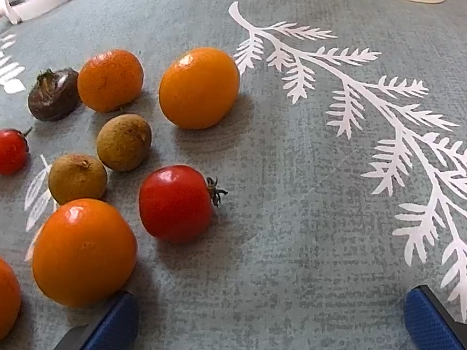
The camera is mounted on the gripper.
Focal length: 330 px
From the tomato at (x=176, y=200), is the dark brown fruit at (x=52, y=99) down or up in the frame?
up
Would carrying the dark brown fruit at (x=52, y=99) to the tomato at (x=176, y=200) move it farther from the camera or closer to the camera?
closer
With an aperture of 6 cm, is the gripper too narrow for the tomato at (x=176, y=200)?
no
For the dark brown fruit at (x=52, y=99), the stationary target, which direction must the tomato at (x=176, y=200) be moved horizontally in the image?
left
